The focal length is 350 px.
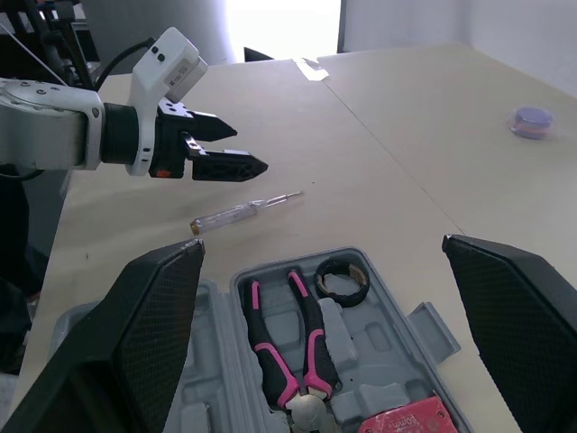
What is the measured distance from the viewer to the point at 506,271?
0.072 metres

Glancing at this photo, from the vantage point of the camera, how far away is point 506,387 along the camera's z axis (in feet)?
0.242

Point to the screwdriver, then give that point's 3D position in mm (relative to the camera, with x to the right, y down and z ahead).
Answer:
(238, 212), at (-53, -5, 368)

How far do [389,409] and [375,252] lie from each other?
0.147 metres

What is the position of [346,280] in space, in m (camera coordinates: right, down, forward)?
(0.048, 0.054, 0.298)

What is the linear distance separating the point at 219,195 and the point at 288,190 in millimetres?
77

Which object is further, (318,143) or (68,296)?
(318,143)

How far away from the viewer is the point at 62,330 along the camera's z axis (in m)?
0.251

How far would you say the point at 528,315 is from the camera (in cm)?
6.6

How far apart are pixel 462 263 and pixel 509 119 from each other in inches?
22.37

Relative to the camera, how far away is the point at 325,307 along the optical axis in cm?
27.0

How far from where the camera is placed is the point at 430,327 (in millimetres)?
245

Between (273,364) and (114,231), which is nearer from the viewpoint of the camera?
(273,364)

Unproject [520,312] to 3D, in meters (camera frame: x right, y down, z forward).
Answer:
(0.045, 0.019, 0.068)

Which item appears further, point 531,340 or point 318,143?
point 318,143

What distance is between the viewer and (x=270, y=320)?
0.267 m

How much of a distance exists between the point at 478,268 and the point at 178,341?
2.81 inches

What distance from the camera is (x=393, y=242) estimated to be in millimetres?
343
